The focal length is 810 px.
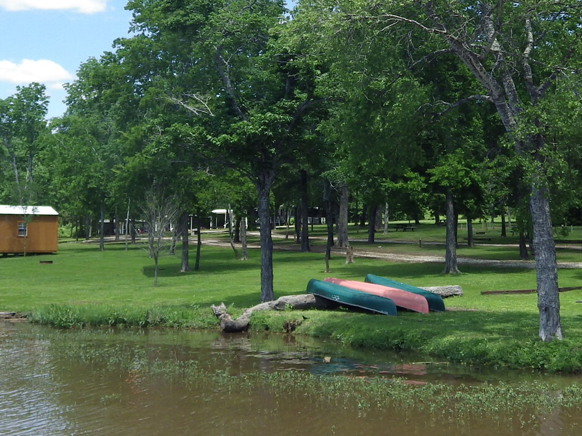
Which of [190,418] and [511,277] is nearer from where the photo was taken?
[190,418]

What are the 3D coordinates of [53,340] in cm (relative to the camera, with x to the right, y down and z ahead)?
(-624, 322, 2177)

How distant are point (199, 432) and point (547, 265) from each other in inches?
321

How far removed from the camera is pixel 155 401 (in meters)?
14.0

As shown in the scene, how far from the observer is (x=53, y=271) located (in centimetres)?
4371

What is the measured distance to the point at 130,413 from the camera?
13180 millimetres

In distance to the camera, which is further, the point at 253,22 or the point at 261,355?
the point at 253,22

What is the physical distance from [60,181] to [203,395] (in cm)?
5493

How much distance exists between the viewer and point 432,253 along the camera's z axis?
48.6 metres

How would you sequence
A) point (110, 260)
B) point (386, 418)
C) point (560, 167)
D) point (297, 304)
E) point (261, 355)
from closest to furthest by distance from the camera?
point (386, 418)
point (560, 167)
point (261, 355)
point (297, 304)
point (110, 260)

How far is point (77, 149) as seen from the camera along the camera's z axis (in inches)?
2464

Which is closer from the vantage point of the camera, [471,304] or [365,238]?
[471,304]

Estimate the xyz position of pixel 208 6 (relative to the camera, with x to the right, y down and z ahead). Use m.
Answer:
(-2.81, -7.21, 27.88)

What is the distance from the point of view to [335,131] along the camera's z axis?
2178cm

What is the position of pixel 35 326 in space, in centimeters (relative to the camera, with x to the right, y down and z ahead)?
(-766, 327, 2486)

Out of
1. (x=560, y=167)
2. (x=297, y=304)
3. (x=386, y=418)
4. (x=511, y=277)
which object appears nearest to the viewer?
(x=386, y=418)

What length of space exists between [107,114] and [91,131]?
10.2ft

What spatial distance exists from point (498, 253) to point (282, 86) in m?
25.1

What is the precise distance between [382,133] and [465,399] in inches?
341

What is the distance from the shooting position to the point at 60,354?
19.3 metres

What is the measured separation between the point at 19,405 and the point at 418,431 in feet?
22.3

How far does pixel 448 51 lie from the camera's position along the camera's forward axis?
17734 millimetres

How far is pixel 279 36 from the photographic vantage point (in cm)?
2412
